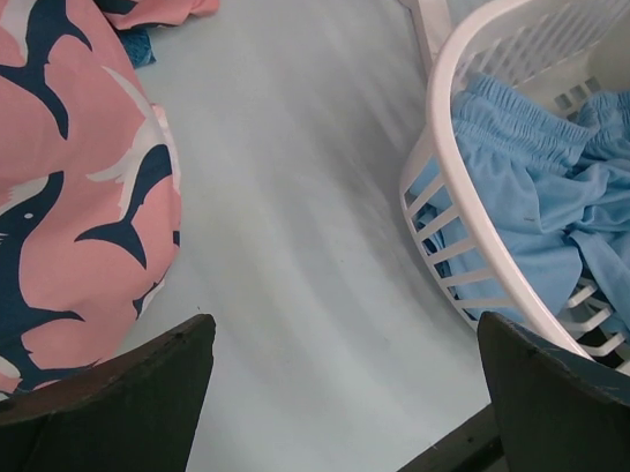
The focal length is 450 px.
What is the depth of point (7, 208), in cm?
22.0
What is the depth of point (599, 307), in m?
0.377
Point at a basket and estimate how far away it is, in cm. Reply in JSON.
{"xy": [561, 46], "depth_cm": 39.5}
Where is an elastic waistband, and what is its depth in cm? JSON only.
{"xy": [492, 113], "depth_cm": 31.3}
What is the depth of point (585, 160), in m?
0.394
